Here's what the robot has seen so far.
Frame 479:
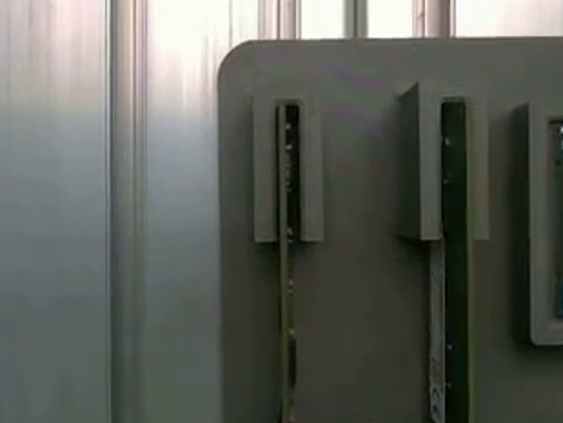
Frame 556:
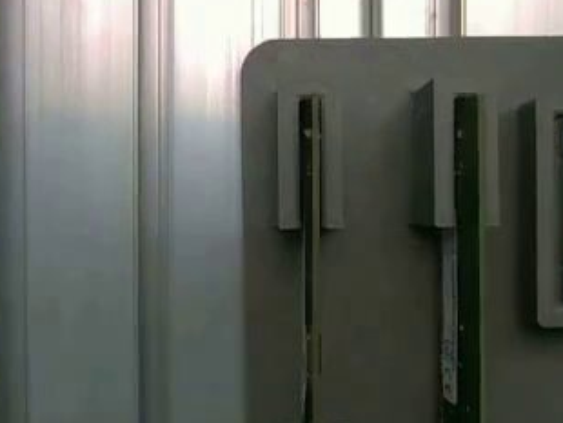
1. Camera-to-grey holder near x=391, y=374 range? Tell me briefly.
18.9 centimeters from the camera.
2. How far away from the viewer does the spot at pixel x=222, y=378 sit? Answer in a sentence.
The spot at pixel x=222, y=378 sits about 19.3 centimeters away.
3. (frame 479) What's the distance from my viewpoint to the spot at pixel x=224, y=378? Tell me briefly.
About 18.1 centimeters from the camera.
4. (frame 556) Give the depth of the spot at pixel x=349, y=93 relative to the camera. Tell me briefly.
Roughly 18.9 centimeters.
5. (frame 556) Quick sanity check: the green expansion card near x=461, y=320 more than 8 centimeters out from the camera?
yes
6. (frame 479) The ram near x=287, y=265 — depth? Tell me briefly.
15.5 centimeters.
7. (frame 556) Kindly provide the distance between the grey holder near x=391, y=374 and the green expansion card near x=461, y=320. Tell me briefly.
Looks like 2.9 centimeters.
